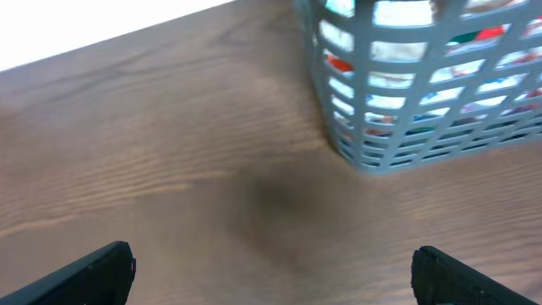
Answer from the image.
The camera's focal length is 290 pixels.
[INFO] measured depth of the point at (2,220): 390 mm.
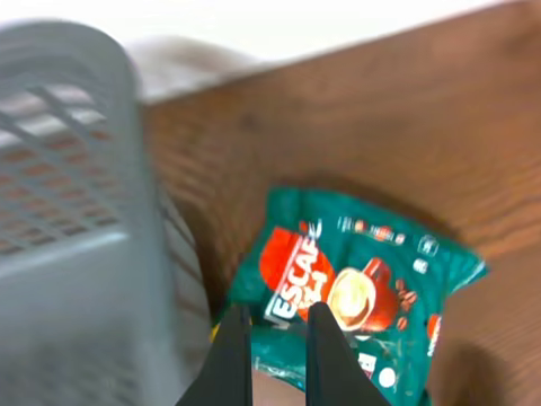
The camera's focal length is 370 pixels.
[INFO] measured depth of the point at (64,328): 406 mm.
